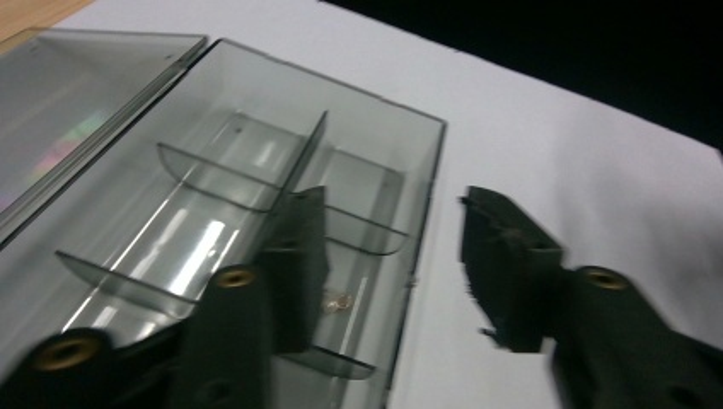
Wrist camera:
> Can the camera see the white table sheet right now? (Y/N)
Y
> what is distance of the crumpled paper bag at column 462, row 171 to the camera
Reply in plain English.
This image doesn't seem to have a crumpled paper bag in it.
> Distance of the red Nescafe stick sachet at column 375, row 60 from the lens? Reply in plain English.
I don't see the red Nescafe stick sachet anywhere in the frame.
